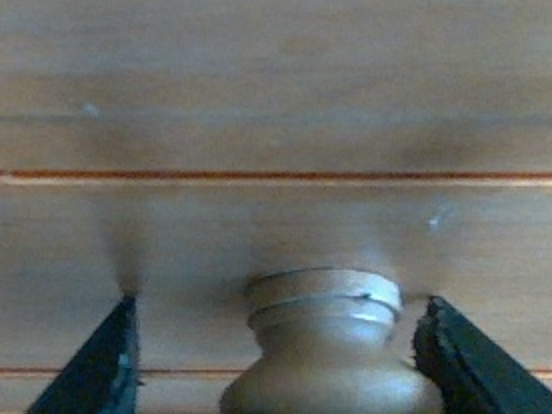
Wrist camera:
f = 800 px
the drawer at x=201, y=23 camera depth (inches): 2.0
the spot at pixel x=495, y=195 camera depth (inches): 2.9
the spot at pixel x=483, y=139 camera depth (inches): 2.5
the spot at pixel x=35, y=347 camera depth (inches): 4.4
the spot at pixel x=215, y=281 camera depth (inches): 3.6
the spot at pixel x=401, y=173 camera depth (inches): 2.7
